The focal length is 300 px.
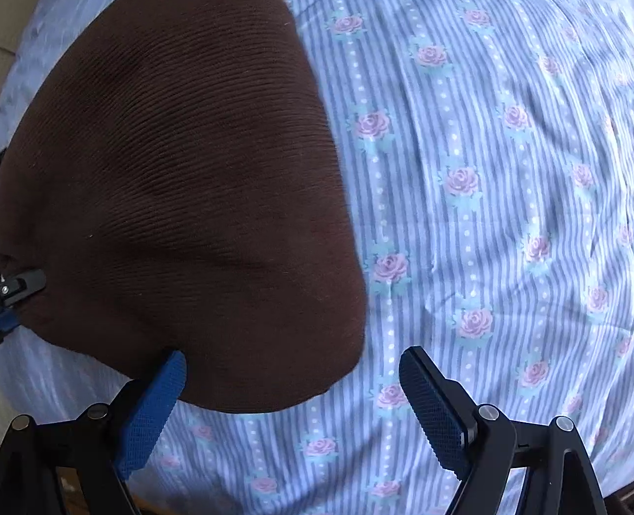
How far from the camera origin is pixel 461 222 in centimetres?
17.3

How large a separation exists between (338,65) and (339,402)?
0.23m

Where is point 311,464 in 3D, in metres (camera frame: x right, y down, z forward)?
(0.000, 0.163, 0.196)

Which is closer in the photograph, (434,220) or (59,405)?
(434,220)

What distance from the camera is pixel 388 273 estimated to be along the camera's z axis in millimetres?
183

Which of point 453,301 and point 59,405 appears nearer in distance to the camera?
point 453,301

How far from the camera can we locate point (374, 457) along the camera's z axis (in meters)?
0.18

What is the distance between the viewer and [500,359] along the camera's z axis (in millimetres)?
167

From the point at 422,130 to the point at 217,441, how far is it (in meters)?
0.29

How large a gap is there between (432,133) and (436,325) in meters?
0.12

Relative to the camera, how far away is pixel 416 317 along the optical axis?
0.18 metres

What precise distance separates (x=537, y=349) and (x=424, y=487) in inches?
5.45

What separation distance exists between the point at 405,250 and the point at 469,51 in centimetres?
15.7

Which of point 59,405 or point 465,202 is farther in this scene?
point 59,405

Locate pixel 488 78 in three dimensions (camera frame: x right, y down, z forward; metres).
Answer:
(0.125, -0.125, 0.159)

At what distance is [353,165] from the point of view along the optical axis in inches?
7.16

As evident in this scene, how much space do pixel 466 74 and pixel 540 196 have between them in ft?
0.32

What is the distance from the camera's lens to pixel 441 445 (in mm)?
73

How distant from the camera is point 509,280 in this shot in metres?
0.17

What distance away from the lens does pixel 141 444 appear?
65 mm

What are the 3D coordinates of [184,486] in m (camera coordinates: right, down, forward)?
(-0.138, 0.252, 0.234)
